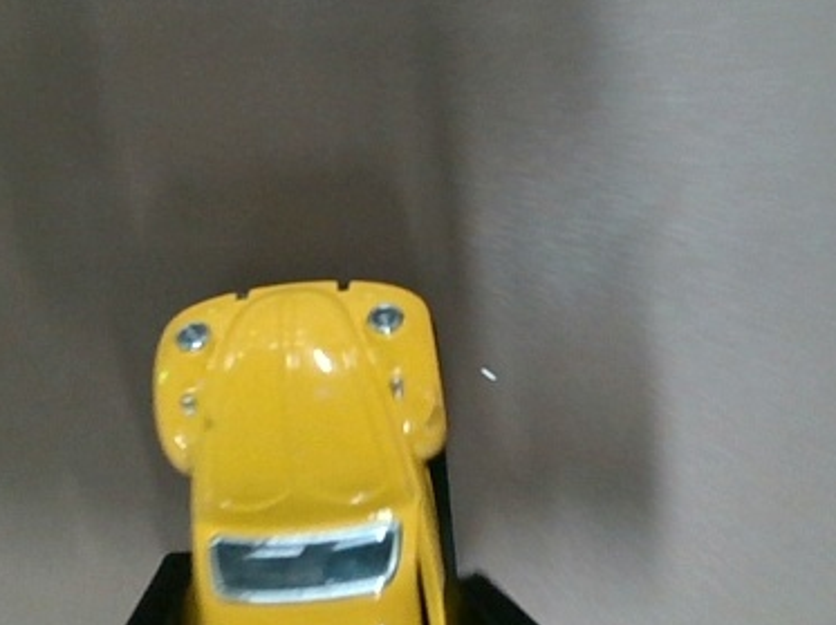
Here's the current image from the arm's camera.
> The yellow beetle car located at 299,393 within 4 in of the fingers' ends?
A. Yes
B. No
A
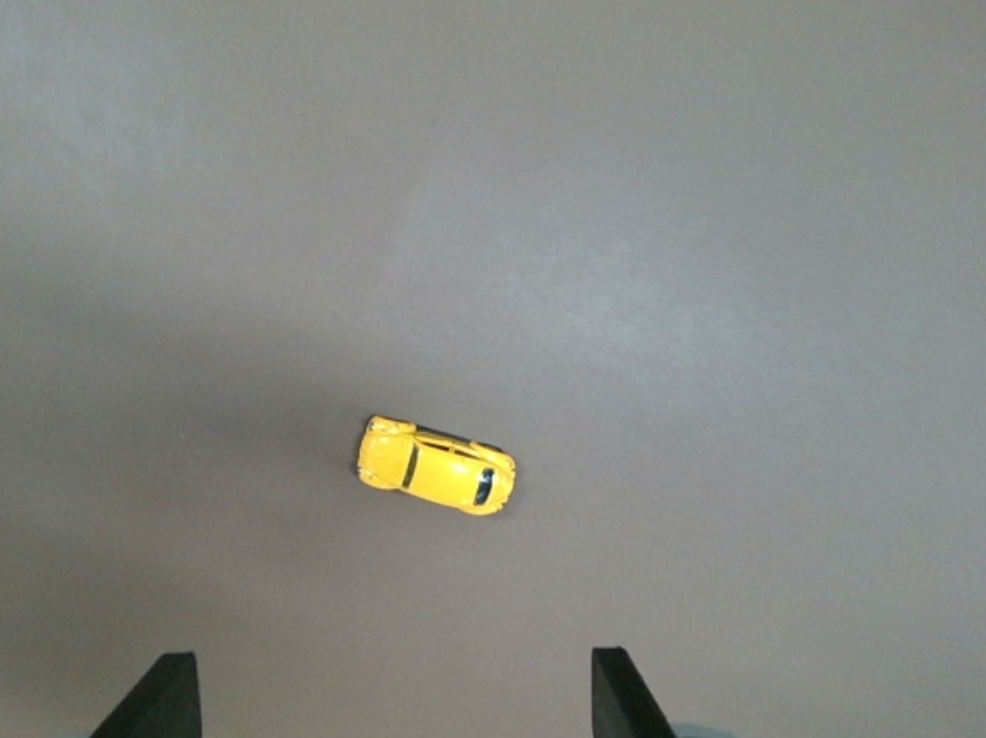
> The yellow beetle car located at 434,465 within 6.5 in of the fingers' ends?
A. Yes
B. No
B
